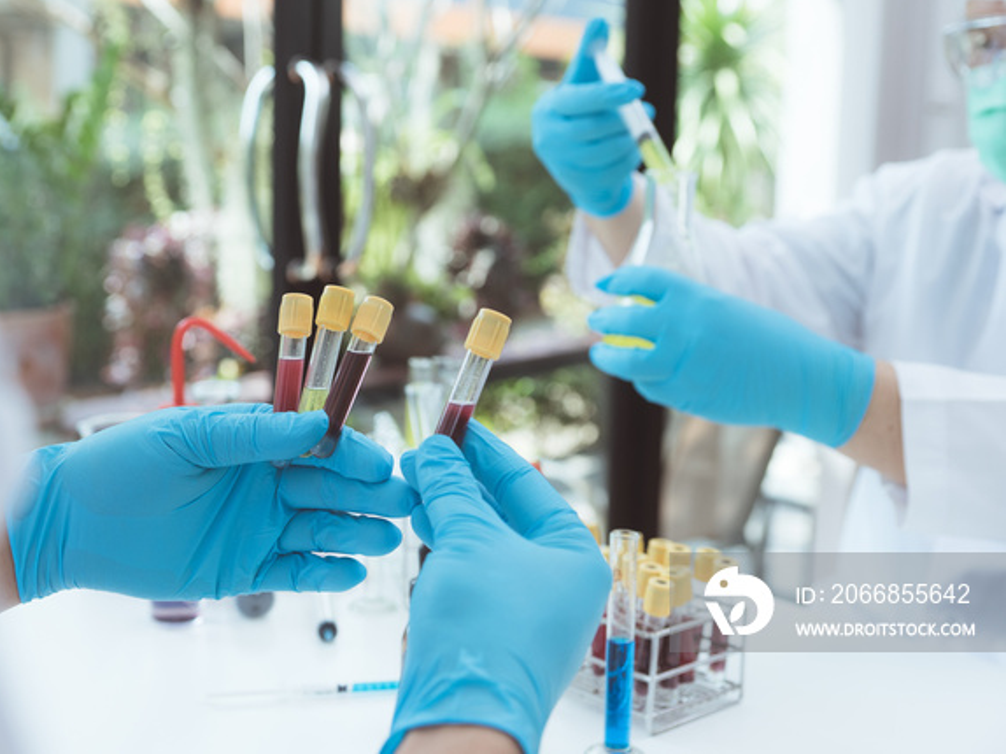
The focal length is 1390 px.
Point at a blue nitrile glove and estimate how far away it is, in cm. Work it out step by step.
Pixel: (204, 507)
Edges: (7, 521), (414, 493)
Size in pixels = √((414 - 7)² + (521 - 493)²) = 408 px
Actual size ≈ 20.4 cm
Distance = focal length × actual size / size in pixels = 1390 × 20.4 / 408 = 69.5 cm
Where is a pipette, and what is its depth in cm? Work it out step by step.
Pixel: (305, 691)
Edges: (209, 698), (398, 684)
Size in pixels = √((398 - 209)² + (698 - 684)²) = 190 px
Actual size ≈ 10.5 cm
Distance = focal length × actual size / size in pixels = 1390 × 10.5 / 190 = 76.8 cm
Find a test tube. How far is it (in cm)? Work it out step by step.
Pixel: (353, 369)
Edges: (321, 458), (381, 298)
Size in pixels = √((381 - 321)² + (458 - 298)²) = 171 px
Actual size ≈ 8.0 cm
Distance = focal length × actual size / size in pixels = 1390 × 8.0 / 171 = 65.0 cm
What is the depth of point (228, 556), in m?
0.709
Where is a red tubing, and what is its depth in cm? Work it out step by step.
Pixel: (179, 351)
Edges: (172, 404), (219, 328)
Size in pixels = √((219 - 172)² + (404 - 328)²) = 89 px
Actual size ≈ 5.6 cm
Distance = focal length × actual size / size in pixels = 1390 × 5.6 / 89 = 87.5 cm
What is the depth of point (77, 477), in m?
0.684
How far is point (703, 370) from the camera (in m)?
0.890
